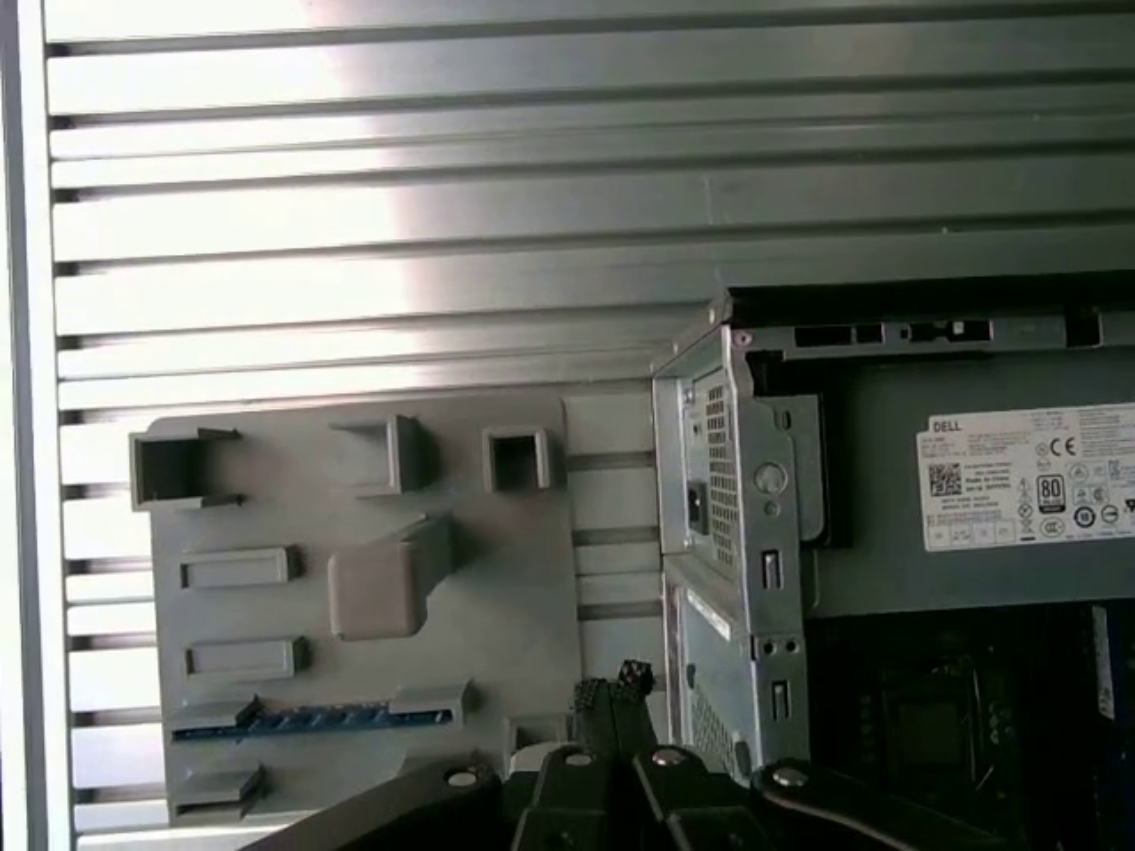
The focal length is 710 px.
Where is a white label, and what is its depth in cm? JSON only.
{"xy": [1011, 477], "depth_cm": 22.0}
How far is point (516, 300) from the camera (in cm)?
37.6
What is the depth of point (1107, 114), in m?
0.386
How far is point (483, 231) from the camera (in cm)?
37.7
